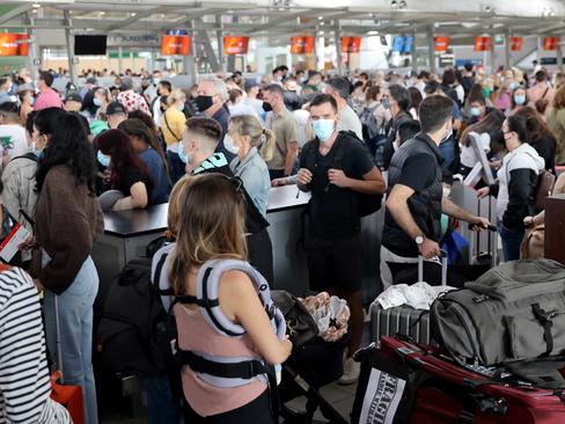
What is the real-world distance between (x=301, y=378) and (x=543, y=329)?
1.10m

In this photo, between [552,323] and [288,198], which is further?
[288,198]

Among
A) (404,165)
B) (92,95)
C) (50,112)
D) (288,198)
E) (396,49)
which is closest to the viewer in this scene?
(50,112)

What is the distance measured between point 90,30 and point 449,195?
14934mm

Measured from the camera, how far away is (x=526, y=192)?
524 cm

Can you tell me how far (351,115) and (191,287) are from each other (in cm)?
495

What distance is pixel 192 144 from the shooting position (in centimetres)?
414

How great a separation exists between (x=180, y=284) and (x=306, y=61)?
27990 mm

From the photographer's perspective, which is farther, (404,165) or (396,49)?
(396,49)

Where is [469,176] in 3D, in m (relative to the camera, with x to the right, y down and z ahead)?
(1.58, -0.30, 6.73)

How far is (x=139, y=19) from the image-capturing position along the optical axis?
19.2 m

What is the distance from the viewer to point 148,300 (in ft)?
10.3

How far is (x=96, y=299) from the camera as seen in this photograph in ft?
15.5

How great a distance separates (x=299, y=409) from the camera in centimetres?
421

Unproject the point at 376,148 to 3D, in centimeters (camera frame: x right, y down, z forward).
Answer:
(111, -74, 939)

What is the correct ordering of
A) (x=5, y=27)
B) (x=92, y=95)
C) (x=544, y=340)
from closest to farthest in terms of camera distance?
(x=544, y=340)
(x=92, y=95)
(x=5, y=27)

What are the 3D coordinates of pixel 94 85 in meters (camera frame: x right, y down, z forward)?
(-3.31, -2.23, 14.00)

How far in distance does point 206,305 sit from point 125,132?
11.1 feet

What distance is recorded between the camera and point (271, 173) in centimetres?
795

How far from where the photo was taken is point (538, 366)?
9.01 feet

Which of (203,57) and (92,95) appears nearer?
(92,95)

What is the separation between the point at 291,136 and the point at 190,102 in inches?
127

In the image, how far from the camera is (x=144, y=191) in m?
5.10
